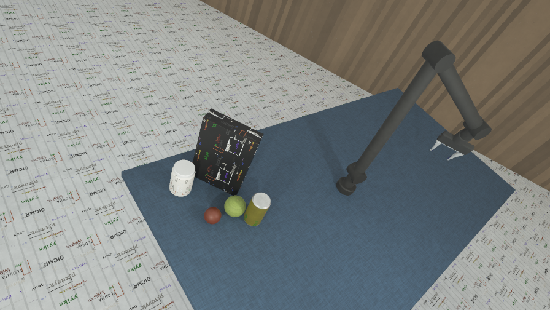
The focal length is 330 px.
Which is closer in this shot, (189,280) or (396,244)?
(189,280)

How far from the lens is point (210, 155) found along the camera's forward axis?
3.640 feet

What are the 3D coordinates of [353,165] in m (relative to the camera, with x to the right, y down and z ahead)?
(0.320, 0.041, 1.342)

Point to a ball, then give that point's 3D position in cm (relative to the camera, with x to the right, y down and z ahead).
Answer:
(212, 215), at (-20.4, 19.8, 107.2)

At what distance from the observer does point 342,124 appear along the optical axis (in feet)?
5.700

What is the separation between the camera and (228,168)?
3.690 feet

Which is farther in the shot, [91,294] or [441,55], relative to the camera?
[91,294]

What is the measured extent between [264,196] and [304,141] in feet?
1.708

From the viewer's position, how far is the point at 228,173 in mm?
1141

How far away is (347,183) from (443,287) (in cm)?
140.7

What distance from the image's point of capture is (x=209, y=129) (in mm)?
1033

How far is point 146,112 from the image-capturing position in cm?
237.0

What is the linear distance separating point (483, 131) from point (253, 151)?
801 millimetres

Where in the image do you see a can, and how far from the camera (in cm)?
(257, 208), 107.6 cm

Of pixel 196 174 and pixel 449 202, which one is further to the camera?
pixel 449 202

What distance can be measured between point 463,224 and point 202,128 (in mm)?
1276

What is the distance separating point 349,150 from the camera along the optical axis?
5.296 ft

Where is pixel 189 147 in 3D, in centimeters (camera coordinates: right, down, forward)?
(-59.2, -4.9, 228.5)

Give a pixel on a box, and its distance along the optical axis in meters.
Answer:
[224, 151], 1.076 meters

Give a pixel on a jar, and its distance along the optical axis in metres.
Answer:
(182, 178), 1.062 metres

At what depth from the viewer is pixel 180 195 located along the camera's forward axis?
112.6cm
